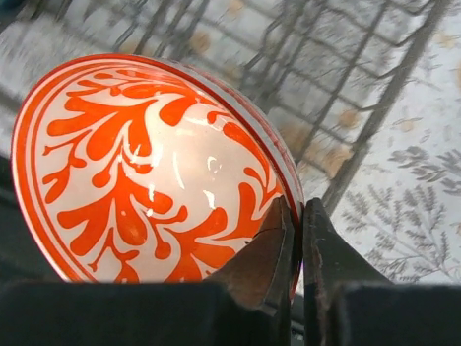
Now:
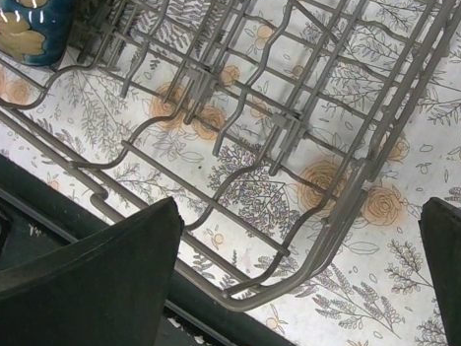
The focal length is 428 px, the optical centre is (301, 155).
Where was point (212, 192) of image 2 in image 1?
hidden
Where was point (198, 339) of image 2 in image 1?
hidden
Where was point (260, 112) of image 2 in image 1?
[232, 80]
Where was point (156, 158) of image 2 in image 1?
hidden
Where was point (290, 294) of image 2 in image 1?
hidden
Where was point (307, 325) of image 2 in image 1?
hidden
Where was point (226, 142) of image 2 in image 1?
hidden
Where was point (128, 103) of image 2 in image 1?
hidden
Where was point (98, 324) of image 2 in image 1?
on the gripper
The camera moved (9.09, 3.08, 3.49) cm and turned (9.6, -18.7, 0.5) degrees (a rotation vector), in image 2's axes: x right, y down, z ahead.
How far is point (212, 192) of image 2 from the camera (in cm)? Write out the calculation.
Same point in image 1: hidden, so can't triangulate
Depth ≈ 33.0 cm
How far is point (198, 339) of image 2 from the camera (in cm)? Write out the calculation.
Same point in image 1: hidden, so can't triangulate
Depth ≈ 32.2 cm
